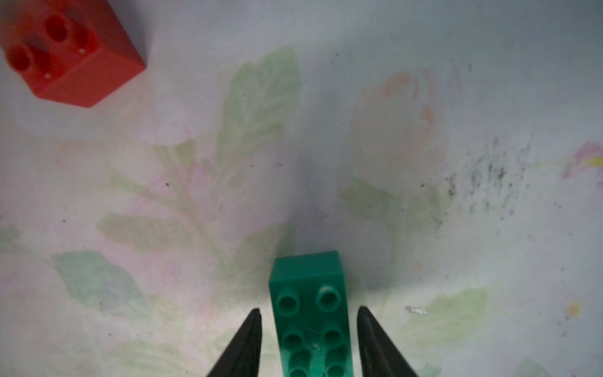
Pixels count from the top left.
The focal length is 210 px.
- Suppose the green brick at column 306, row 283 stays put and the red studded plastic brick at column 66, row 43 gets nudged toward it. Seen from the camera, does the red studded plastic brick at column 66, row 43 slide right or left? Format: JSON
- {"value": "right"}
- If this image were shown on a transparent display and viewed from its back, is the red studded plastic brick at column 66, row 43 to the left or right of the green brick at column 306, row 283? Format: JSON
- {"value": "right"}
